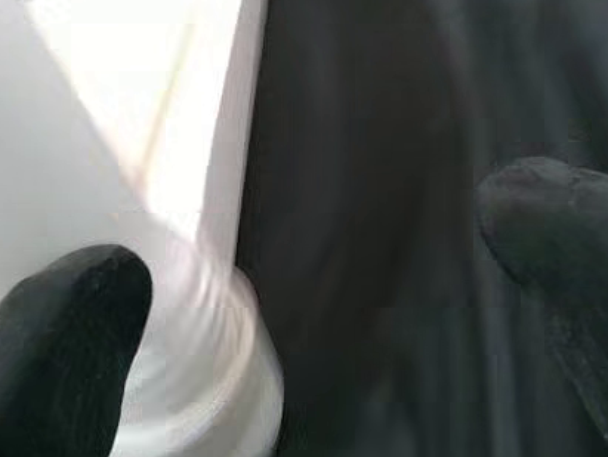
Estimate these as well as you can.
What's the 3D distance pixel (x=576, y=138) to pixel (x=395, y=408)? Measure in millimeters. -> roughly 135 millimeters
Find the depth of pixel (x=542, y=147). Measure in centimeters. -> roughly 23.8 centimeters
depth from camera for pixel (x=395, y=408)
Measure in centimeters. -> roughly 17.3 centimeters
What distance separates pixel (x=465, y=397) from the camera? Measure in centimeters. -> roughly 17.2 centimeters
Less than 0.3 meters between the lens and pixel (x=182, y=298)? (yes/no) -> yes
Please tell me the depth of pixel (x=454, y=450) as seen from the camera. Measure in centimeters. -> roughly 16.3 centimeters
